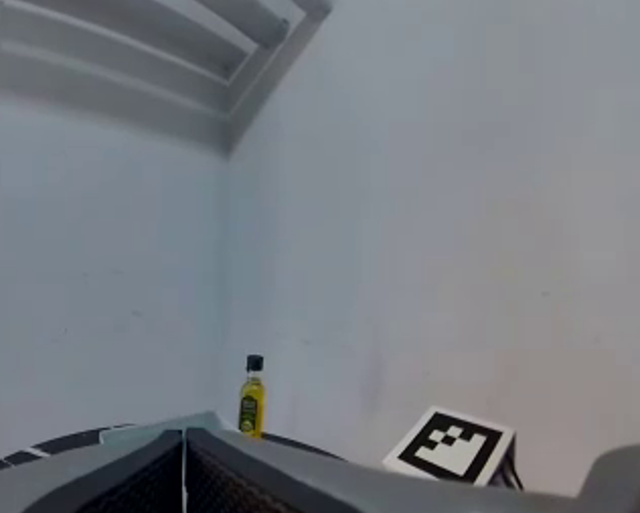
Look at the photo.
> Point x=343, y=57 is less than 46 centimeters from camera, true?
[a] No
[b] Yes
a
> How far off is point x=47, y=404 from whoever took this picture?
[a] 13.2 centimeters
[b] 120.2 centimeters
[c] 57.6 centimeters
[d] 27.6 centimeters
c
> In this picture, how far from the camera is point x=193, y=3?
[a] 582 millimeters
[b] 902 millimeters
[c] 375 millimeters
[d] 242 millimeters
b
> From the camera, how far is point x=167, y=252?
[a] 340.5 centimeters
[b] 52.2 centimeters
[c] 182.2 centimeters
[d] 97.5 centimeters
d
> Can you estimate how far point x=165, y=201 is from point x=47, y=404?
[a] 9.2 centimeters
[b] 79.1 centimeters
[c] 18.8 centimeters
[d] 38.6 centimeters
b
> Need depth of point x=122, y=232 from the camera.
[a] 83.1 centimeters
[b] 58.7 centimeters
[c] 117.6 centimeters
a
